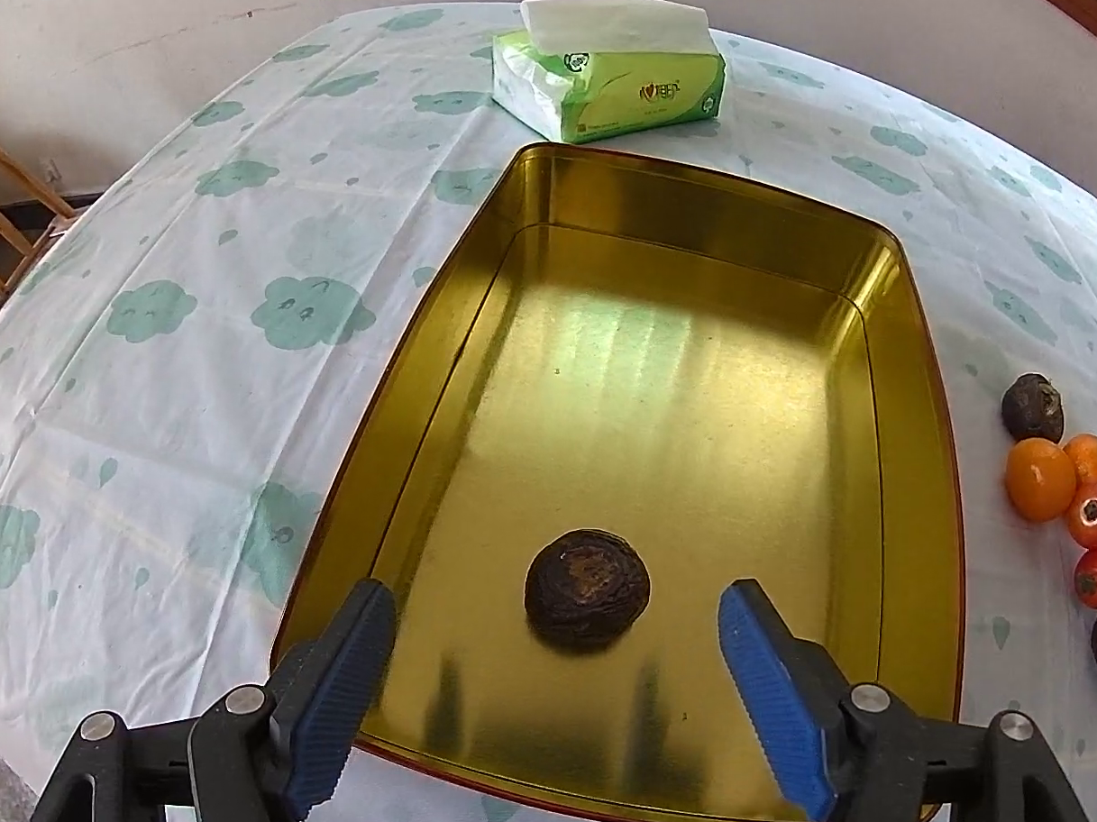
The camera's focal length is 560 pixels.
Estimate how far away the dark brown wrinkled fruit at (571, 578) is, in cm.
15.9
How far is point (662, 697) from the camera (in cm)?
15.7
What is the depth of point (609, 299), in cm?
23.8
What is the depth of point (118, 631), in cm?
15.4
